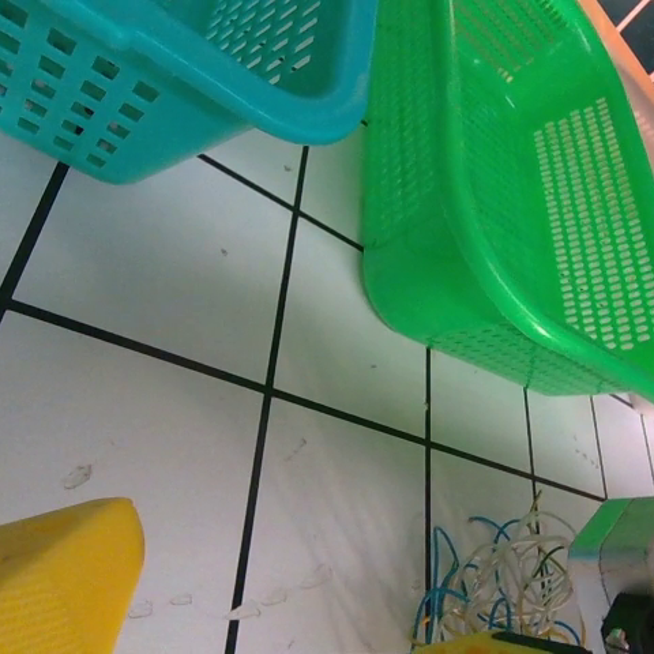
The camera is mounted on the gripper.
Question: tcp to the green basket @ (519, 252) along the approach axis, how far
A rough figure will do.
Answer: 35 cm

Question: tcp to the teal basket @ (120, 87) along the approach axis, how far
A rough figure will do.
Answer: 9 cm

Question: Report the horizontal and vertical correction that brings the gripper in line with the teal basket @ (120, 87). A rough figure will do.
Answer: left 8 cm, then up 7 cm

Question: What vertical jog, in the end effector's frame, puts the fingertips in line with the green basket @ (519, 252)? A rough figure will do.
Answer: down 6 cm

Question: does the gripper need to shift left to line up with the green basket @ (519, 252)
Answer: no

